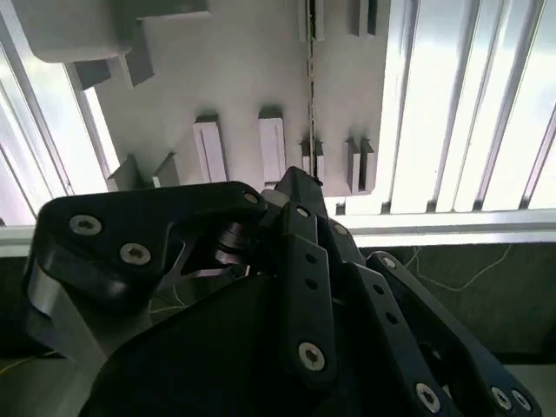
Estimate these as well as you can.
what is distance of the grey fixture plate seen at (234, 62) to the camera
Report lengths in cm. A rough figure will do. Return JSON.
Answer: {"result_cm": 24}
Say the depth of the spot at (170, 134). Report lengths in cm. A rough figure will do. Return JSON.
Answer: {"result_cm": 26}
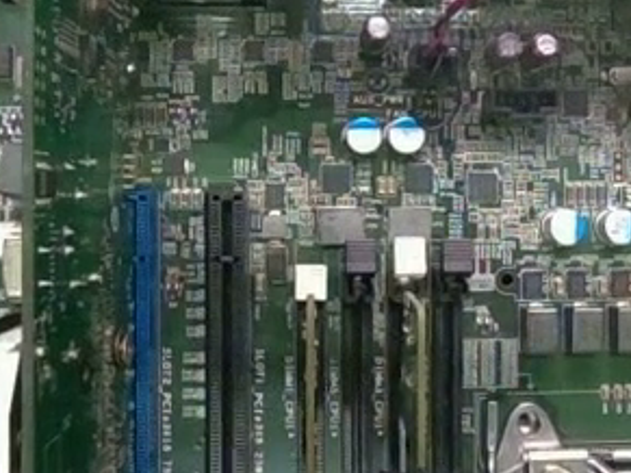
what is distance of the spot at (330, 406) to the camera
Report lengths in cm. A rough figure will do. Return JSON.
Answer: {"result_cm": 20}
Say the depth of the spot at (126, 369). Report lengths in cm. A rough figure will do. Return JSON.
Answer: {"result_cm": 18}
